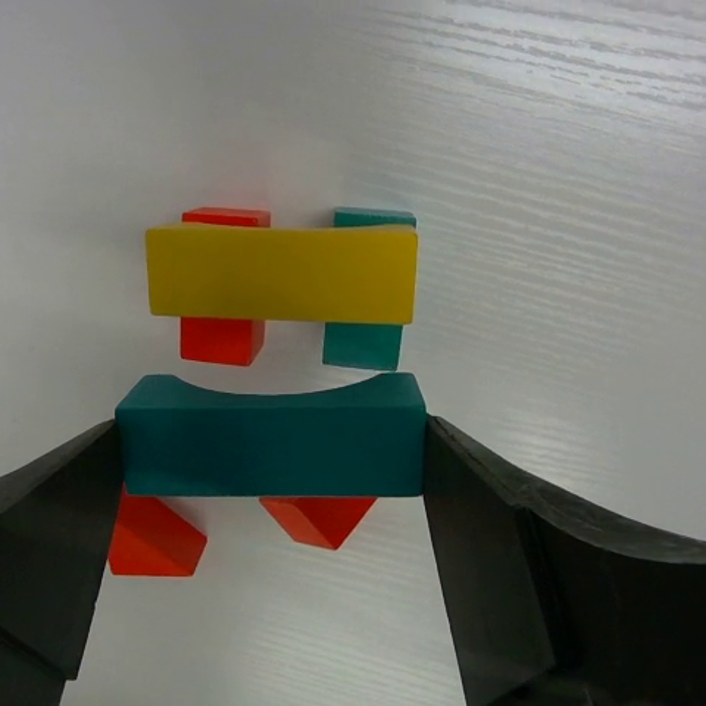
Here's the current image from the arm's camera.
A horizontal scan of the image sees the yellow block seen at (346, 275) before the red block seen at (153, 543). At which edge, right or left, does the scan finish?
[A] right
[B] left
[B] left
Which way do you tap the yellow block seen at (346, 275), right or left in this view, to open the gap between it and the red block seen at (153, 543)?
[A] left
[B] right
[B] right
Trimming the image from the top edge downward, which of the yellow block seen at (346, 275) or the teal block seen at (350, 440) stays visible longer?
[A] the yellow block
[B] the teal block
[B] the teal block
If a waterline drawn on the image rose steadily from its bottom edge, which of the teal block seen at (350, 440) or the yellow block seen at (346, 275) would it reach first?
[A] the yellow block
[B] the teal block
[B] the teal block
